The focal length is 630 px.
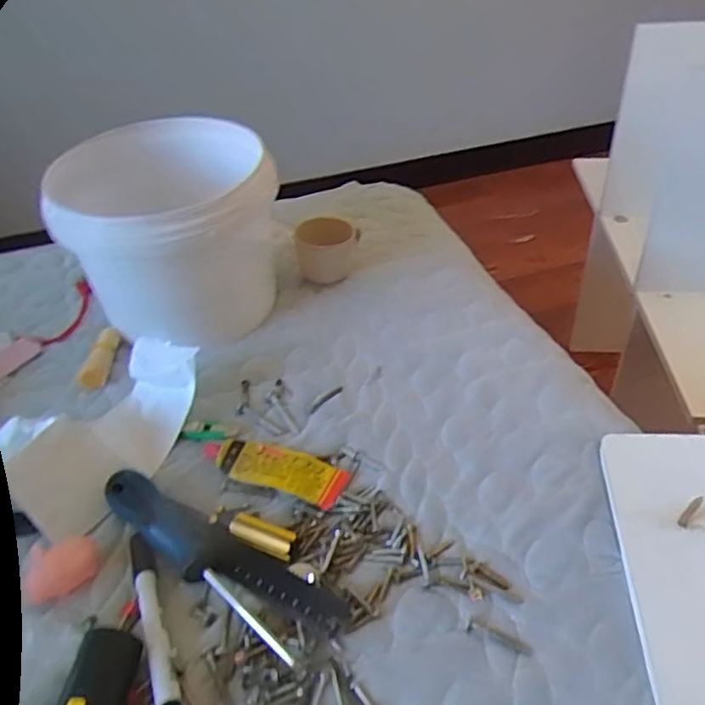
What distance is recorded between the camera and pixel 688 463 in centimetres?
47.0

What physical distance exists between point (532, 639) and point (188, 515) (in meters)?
0.244

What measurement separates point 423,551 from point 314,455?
114 millimetres

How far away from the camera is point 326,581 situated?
41.8 cm

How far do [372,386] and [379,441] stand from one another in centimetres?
6.3

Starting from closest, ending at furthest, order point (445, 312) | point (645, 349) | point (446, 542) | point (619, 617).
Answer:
point (619, 617) < point (446, 542) < point (445, 312) < point (645, 349)

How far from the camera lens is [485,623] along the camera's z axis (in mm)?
392

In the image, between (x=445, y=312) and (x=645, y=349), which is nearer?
(x=445, y=312)

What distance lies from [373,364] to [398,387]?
35 millimetres

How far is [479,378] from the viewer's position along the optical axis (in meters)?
0.554

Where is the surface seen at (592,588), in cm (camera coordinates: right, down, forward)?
(15.5, 15.2, 40.8)

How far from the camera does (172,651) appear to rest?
390 mm

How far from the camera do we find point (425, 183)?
184.5 centimetres

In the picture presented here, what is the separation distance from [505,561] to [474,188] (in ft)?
5.192

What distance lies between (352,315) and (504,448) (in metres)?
0.208

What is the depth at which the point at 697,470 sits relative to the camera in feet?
1.525

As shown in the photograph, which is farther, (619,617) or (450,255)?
(450,255)

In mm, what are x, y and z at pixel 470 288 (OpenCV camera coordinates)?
(122, -66, 654)

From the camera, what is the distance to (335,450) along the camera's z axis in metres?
0.506

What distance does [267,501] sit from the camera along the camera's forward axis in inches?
18.59

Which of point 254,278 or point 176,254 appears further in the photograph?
point 254,278

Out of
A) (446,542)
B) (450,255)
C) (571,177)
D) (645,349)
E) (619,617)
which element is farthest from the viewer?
(571,177)

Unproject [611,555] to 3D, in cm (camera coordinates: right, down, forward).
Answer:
(17.5, 13.7, 42.5)
